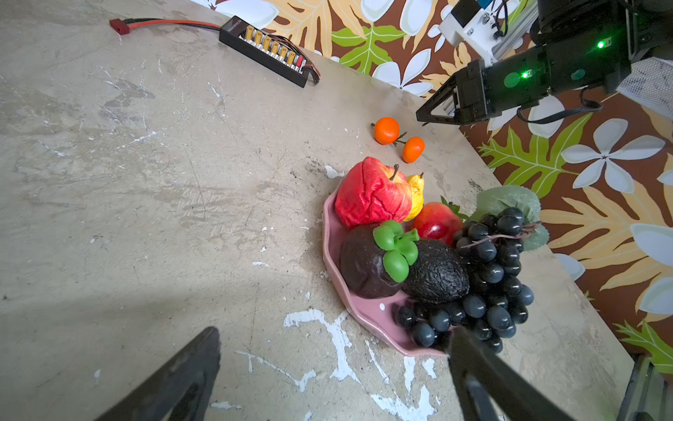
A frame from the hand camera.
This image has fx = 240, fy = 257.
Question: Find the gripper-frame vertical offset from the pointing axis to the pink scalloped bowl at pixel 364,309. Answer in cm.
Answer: 8.3 centimeters down

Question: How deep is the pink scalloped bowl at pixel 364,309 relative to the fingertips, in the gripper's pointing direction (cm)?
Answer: 8.7 centimeters

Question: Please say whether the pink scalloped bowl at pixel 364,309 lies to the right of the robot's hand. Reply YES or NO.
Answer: YES

